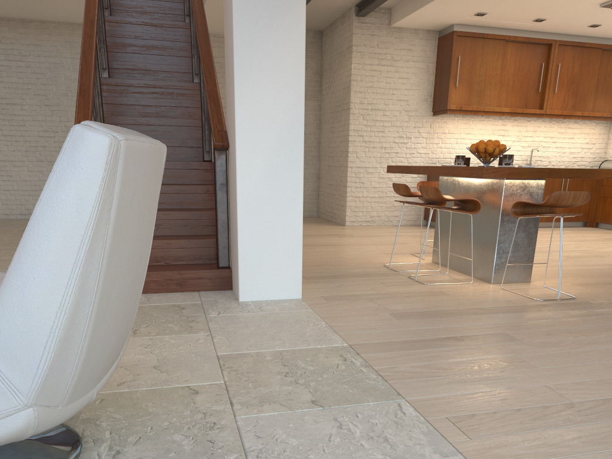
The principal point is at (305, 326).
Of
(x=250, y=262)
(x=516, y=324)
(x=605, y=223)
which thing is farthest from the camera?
(x=605, y=223)

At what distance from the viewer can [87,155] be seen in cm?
113

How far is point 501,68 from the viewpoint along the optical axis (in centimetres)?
759

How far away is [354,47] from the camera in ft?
24.2

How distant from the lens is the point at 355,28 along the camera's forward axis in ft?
24.0

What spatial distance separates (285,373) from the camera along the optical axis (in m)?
2.37

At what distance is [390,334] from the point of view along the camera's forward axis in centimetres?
295

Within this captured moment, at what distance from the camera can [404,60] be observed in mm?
7617

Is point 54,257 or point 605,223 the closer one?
point 54,257

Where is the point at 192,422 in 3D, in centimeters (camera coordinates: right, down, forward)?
(-42, 35, 191)

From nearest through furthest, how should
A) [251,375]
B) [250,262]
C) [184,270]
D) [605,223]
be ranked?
[251,375], [250,262], [184,270], [605,223]

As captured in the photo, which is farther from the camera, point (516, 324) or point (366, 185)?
point (366, 185)

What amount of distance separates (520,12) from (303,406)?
6.90m

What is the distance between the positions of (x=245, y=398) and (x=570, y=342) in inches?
73.6

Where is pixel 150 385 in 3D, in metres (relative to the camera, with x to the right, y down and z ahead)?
(-0.67, 0.25, 2.23)

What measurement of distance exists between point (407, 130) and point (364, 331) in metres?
5.92

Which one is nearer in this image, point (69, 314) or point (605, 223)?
point (69, 314)

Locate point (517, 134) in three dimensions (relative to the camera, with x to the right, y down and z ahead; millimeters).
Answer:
(3411, -3107, 8412)

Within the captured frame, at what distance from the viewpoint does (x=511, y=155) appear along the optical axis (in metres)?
4.05

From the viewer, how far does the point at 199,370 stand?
2.40m

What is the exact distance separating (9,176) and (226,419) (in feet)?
26.2

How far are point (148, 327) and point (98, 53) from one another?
3116mm

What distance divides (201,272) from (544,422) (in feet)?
8.57
